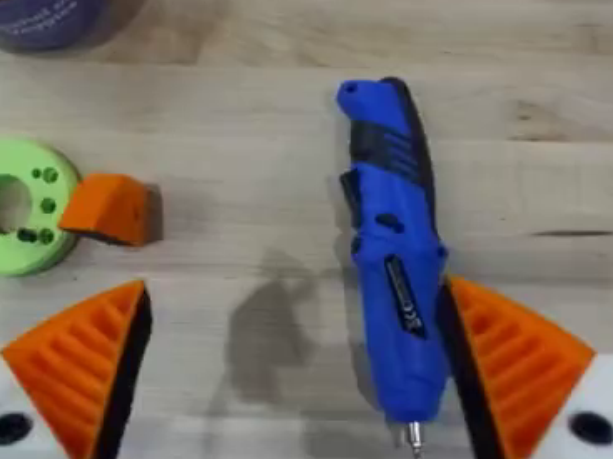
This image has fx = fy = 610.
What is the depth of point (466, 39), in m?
0.395
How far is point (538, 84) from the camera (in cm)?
39.1
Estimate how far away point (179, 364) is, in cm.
38.9
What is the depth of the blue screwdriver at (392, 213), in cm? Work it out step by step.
True size ≈ 19.9 cm
Edges: (372, 82), (425, 422)
Size in the image = √((425 − 372)² + (422 − 82)²) = 344 px
Depth = focal length × true size / size in the image = 610 × 19.9 / 344 = 35.3 cm
